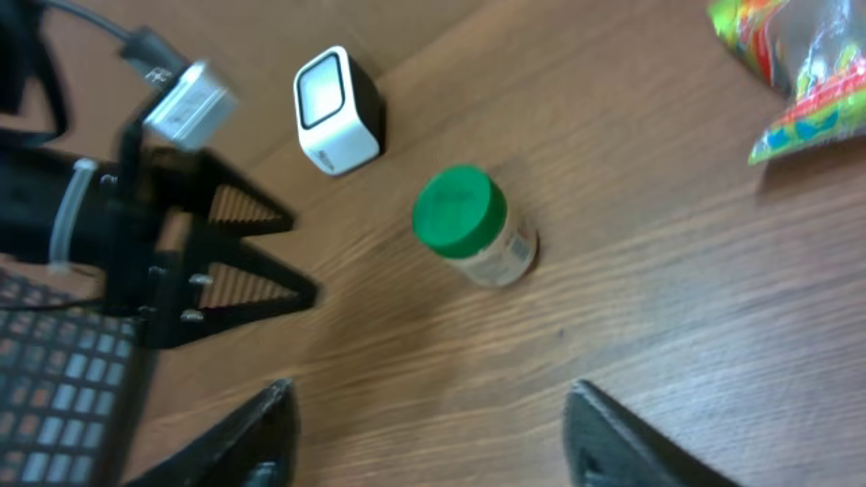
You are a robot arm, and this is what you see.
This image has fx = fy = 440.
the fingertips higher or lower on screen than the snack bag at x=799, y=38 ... lower
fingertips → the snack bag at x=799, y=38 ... 0.299 metres
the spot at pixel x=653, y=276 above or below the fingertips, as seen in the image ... above
